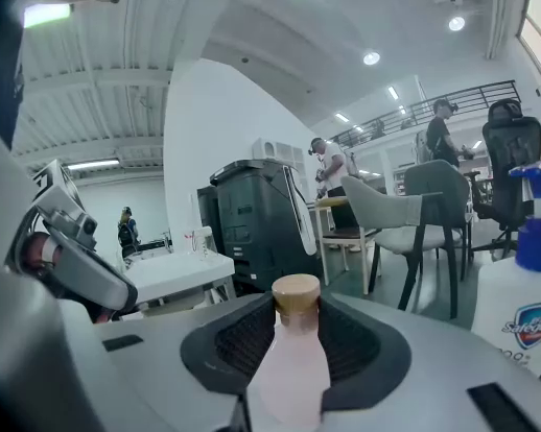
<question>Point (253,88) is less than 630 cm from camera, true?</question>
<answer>yes</answer>
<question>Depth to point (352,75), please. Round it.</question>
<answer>385 cm</answer>
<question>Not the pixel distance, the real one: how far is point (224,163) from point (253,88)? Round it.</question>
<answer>185 cm</answer>
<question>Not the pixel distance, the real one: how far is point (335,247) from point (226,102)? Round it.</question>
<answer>288 cm</answer>
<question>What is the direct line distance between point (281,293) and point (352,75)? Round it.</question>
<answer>674 cm</answer>
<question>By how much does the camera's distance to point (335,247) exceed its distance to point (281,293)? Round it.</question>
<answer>202 cm</answer>
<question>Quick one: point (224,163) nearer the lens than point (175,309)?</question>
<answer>no</answer>
